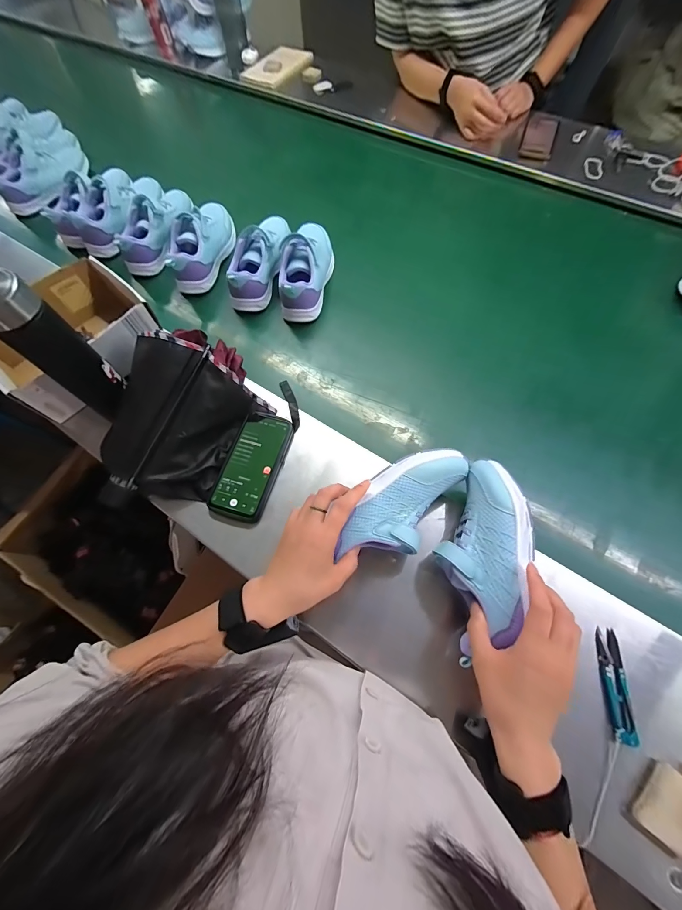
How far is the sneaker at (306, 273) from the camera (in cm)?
63.7
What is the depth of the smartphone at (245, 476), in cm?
49.3
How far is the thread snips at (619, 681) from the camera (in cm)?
37.3
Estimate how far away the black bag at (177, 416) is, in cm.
46.4
